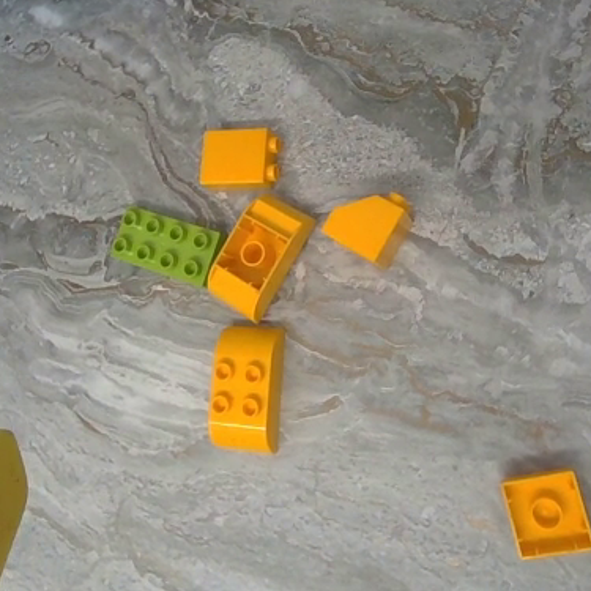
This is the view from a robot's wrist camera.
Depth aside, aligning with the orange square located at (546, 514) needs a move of 4.0 inches to the right and 6.2 inches down.
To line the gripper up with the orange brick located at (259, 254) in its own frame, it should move 1.1 inches to the left and 3.3 inches down.
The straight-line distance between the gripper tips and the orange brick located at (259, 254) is 9.2 inches.
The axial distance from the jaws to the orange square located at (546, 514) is 4.5 inches.
